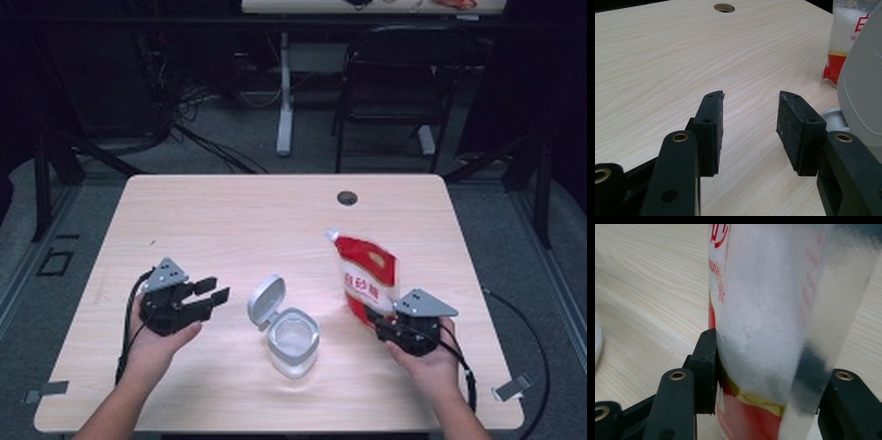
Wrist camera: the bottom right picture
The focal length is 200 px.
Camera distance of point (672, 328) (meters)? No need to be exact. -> 0.19 meters.
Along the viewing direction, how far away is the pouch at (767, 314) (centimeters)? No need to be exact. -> 5 centimeters.
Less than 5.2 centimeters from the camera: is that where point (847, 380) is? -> No.
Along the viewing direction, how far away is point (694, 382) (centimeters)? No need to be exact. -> 7 centimeters.
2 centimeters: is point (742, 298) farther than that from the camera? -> Yes.
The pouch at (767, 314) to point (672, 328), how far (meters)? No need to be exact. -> 0.16 meters.
